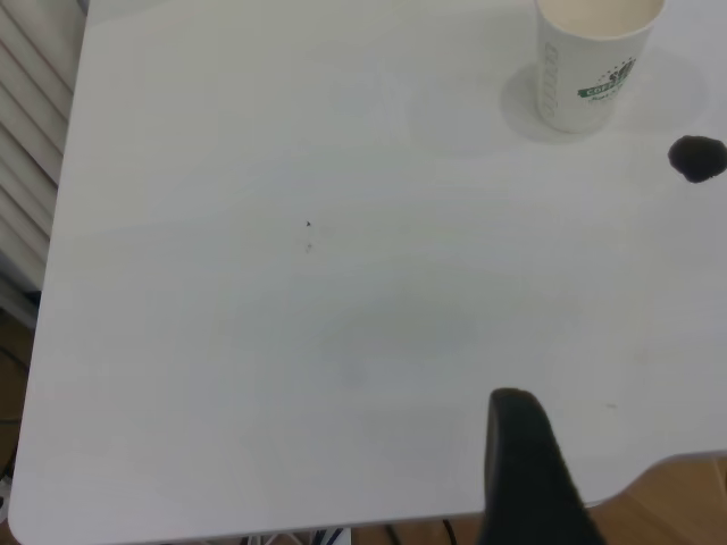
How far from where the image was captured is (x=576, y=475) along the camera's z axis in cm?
45.0

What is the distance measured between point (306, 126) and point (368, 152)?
6.2 centimetres

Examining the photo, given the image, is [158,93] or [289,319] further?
[158,93]

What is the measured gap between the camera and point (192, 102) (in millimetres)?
621

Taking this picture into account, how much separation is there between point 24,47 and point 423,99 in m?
0.41

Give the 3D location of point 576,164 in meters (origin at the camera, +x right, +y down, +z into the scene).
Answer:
(0.164, -0.094, 0.559)

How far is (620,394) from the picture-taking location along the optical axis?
0.47 meters

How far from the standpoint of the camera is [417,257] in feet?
1.75

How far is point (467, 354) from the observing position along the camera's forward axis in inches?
19.43

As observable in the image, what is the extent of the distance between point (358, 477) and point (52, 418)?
0.729 ft

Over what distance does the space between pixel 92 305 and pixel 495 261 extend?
309 mm

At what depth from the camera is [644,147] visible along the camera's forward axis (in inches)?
22.07

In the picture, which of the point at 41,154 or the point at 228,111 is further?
the point at 41,154

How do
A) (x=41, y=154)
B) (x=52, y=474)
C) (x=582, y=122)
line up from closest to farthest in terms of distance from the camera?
1. (x=52, y=474)
2. (x=582, y=122)
3. (x=41, y=154)

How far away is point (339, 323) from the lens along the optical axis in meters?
0.51

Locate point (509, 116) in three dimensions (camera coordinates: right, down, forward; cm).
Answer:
(11.6, -13.9, 58.6)

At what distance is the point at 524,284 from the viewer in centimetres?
51.5

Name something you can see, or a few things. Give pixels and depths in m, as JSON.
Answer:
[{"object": "cup", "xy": [593, 59], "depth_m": 0.474}]
